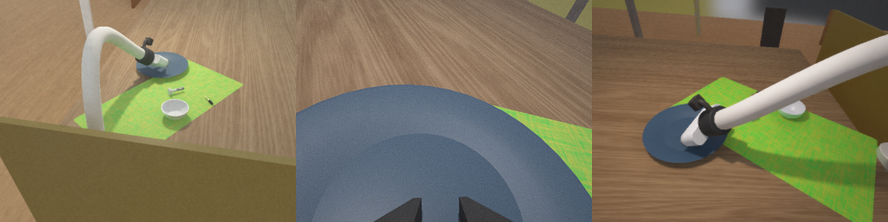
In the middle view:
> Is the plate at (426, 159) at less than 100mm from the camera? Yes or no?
no
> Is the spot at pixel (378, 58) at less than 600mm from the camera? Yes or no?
yes
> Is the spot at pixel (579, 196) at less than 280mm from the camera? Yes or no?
yes
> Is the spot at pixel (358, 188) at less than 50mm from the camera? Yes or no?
no
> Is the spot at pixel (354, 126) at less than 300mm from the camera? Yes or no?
yes
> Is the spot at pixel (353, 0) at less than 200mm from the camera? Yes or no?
no
